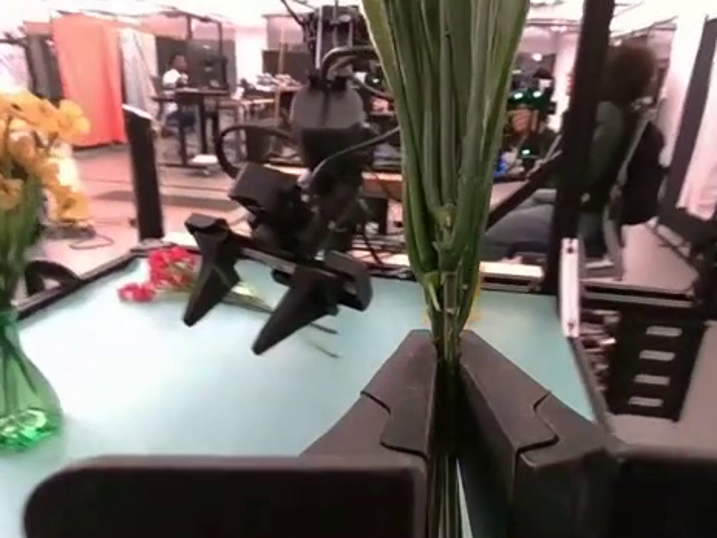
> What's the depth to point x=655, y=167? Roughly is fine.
Approximately 2015 millimeters.
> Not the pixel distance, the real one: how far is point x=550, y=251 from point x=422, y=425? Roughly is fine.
My estimate is 753 millimeters.
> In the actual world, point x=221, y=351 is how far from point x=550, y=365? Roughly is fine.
My estimate is 411 millimeters.
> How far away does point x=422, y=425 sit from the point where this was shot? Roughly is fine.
64 millimeters or so.
